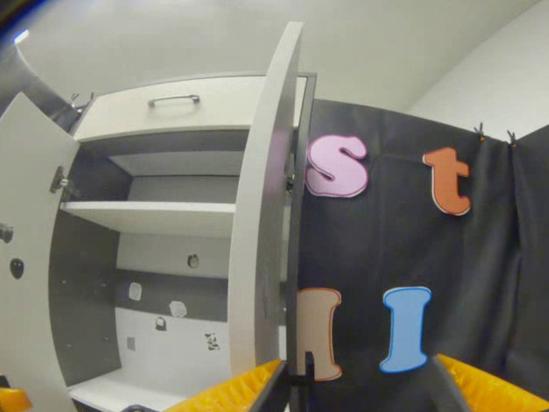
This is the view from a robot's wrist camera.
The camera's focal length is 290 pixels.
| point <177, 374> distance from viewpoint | 24.6 inches |
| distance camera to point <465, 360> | 24.3 inches |
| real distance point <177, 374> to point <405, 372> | 27.0 inches |
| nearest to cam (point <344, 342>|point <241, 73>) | point <241, 73> |
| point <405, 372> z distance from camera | 25.7 inches |
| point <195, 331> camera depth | 26.3 inches |
